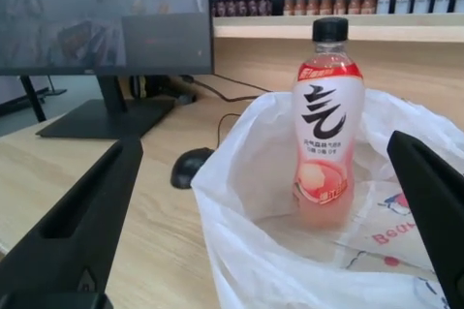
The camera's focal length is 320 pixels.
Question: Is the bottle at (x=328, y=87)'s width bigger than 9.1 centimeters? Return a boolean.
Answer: False

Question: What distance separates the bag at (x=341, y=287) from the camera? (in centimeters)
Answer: 24.3 centimeters

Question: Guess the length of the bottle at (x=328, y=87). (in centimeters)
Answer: 20.8 centimeters

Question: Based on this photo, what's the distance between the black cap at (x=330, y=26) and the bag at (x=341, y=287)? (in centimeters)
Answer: 20.9 centimeters

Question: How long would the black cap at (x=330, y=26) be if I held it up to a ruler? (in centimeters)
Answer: 2.8 centimeters

